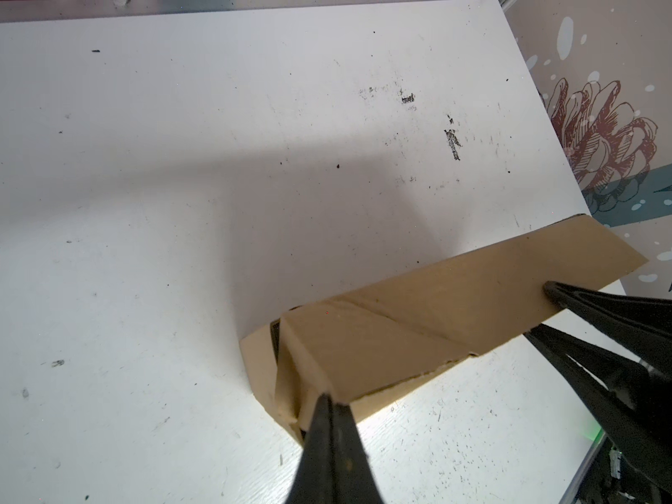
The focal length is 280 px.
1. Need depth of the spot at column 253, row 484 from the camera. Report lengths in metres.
0.25 metres
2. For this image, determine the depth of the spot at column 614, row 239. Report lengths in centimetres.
23 centimetres
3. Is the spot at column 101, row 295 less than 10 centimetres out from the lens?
no
